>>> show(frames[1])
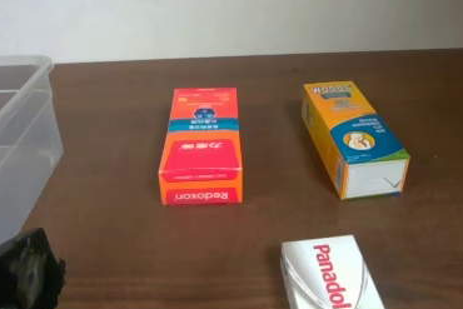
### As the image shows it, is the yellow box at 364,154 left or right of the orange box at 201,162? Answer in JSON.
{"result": "right"}

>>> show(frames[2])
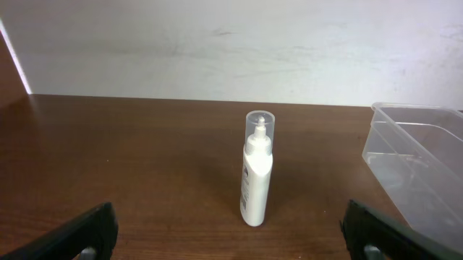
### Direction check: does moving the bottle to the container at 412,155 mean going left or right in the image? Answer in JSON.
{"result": "right"}

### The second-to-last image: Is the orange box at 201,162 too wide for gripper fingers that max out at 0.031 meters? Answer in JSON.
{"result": true}

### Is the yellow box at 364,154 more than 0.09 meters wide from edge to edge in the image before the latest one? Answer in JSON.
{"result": false}

